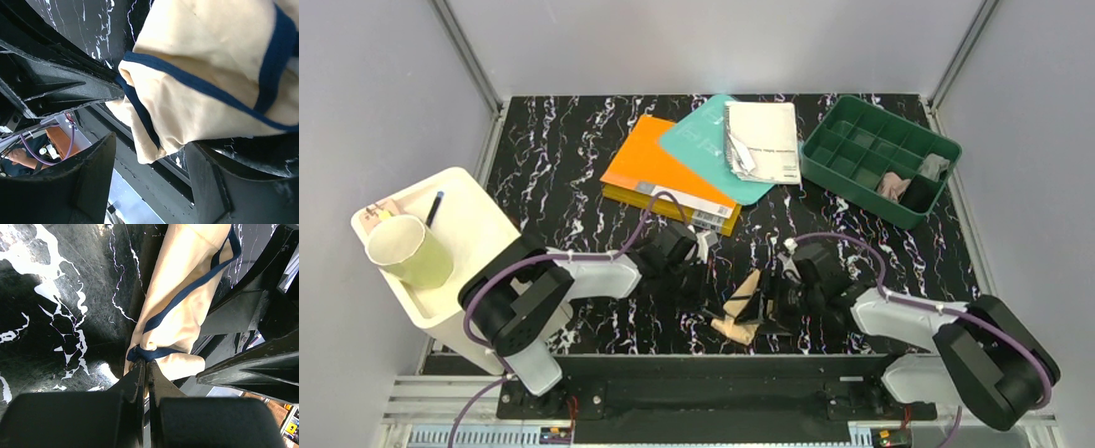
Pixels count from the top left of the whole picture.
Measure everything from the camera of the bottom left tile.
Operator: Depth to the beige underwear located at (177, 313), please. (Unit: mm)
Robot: 144mm
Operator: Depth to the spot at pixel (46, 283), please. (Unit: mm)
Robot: 84mm
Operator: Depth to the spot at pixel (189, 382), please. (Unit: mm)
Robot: 269mm
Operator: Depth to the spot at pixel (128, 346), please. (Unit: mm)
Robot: 143mm
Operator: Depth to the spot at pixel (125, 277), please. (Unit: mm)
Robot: 113mm
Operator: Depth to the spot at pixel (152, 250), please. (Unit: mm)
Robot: 119mm
